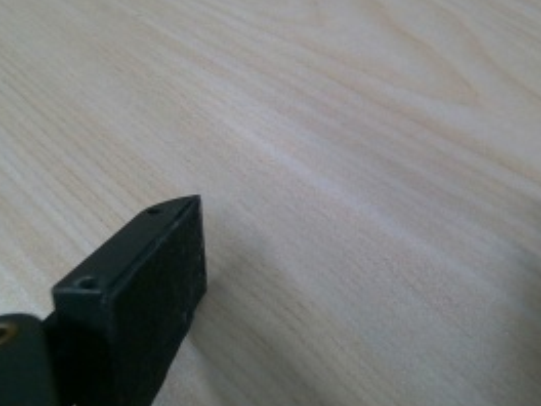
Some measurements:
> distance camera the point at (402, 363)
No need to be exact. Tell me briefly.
Roughly 9cm from the viewpoint.
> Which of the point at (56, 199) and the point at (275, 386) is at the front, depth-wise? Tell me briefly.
Looks like the point at (275, 386).
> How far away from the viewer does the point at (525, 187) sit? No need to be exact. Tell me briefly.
About 11cm.
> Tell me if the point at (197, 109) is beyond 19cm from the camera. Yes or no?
No
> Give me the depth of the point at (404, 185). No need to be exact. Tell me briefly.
It's 11cm away.
